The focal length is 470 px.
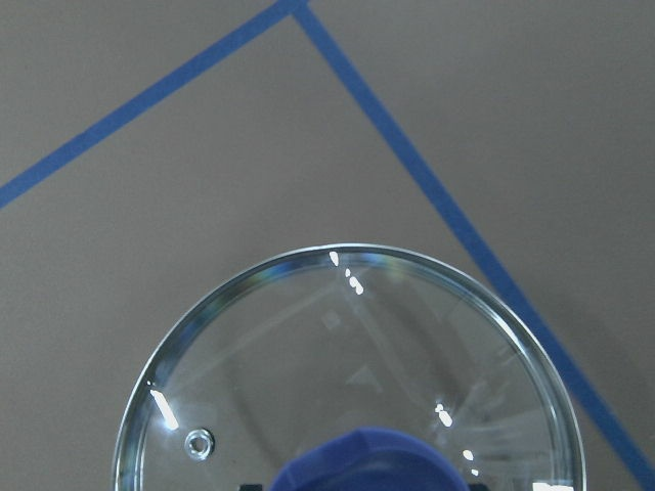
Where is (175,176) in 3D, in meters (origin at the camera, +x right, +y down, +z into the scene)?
(-0.080, -0.037, 0.249)

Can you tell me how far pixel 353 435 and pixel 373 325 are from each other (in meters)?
0.062

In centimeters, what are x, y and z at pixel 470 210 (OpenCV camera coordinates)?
(7.2, -1.9, 24.0)

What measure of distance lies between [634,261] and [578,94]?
0.089m

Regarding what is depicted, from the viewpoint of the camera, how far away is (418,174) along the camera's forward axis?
0.243 metres

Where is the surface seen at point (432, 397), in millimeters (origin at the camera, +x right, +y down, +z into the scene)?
(49, 71, 224)

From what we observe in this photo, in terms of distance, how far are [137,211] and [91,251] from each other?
0.032 m

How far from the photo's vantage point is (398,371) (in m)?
0.227

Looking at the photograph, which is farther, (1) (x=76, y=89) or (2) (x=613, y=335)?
(1) (x=76, y=89)

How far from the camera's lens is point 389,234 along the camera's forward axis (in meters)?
0.241

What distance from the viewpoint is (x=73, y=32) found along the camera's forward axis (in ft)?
0.853

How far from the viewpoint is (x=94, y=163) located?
25.2cm

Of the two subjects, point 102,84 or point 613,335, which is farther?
point 102,84

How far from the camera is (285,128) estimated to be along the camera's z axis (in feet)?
0.815

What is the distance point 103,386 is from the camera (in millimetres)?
241

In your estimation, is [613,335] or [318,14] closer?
[613,335]

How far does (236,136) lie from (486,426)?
18.7 centimetres

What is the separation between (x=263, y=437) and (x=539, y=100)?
0.710 feet

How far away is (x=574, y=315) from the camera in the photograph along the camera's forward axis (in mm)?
233

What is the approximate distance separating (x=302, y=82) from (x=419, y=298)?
0.127 metres

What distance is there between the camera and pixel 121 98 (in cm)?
25.5
